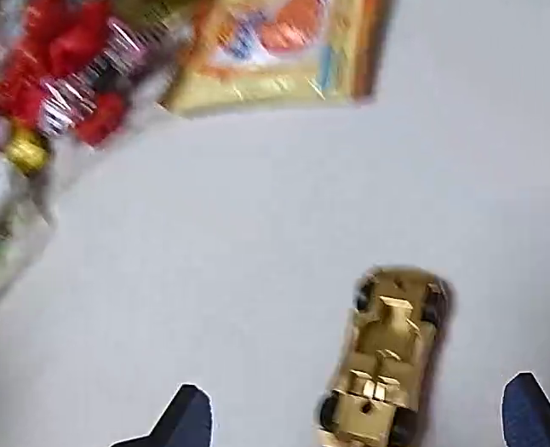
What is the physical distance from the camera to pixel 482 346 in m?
0.166

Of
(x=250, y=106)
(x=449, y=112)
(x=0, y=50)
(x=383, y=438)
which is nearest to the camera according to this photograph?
(x=383, y=438)

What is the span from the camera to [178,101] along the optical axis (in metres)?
0.276

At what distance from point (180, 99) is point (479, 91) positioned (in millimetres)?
154

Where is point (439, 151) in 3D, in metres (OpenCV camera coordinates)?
(0.068, -0.031, 0.211)

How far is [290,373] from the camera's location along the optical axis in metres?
0.190

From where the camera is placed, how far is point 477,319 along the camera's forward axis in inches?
6.75

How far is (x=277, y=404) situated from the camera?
186mm

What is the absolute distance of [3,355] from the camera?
0.258m

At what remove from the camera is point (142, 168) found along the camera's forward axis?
10.91 inches

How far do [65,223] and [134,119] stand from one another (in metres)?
0.072

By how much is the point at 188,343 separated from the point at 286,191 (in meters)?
0.078

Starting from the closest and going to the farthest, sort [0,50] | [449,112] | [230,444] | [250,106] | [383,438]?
[383,438], [230,444], [449,112], [250,106], [0,50]

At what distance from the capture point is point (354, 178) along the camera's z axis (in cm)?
22.0

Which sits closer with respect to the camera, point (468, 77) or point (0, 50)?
point (468, 77)

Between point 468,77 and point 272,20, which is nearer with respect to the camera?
point 468,77

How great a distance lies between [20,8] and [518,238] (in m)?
0.327

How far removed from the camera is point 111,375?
0.726 ft

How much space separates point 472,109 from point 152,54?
20.1cm

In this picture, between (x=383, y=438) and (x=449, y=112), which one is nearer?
(x=383, y=438)

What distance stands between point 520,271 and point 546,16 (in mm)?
142

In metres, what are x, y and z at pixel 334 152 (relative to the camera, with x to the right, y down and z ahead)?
(0.026, -0.032, 0.231)

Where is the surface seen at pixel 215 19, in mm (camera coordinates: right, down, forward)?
(-38, -121, 293)
